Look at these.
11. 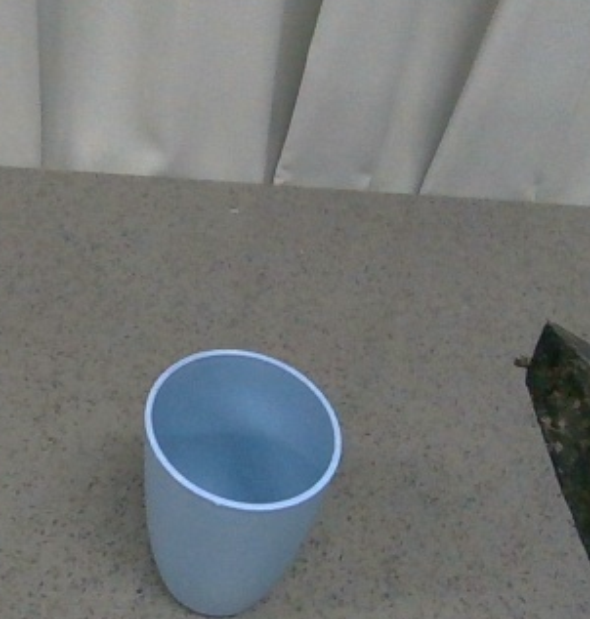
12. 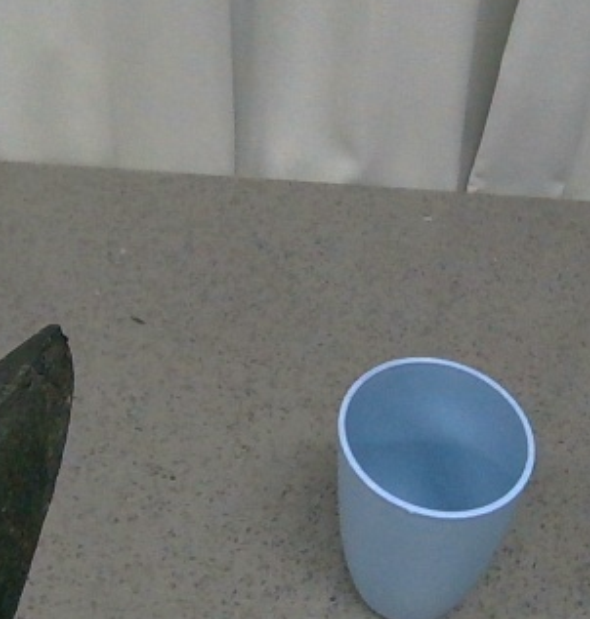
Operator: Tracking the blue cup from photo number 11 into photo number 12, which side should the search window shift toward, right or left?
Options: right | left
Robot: right
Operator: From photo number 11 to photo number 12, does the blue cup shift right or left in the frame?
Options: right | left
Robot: right
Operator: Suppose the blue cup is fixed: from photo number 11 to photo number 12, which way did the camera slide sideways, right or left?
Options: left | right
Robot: left
